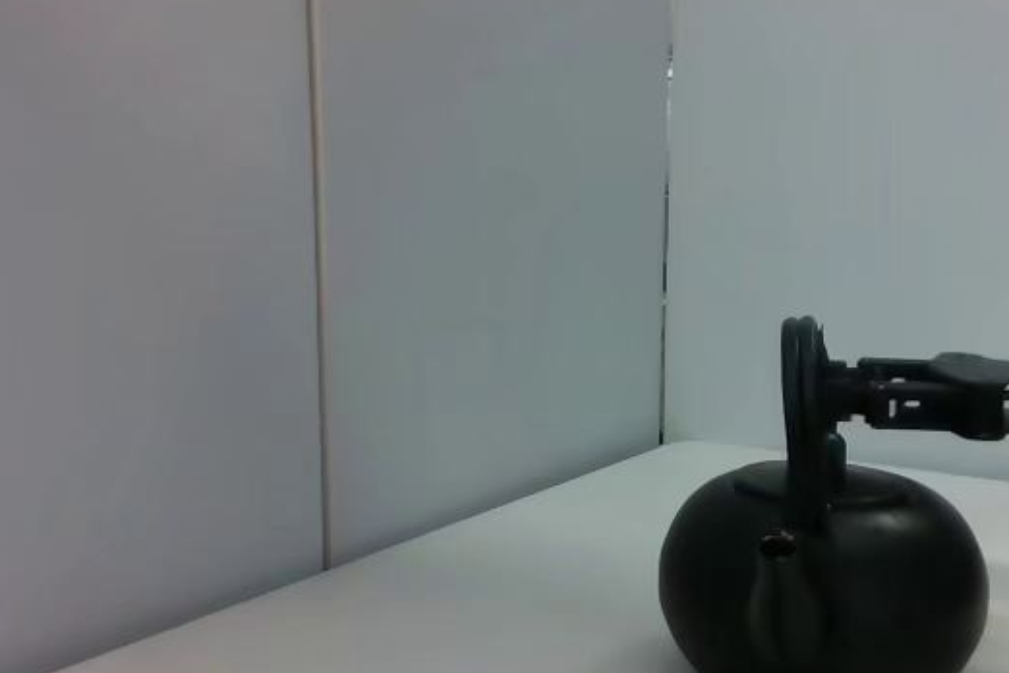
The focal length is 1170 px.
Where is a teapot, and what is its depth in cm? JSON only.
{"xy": [826, 581], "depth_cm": 43.3}
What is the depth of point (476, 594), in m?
0.61
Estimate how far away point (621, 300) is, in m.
0.91
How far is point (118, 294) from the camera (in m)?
0.53
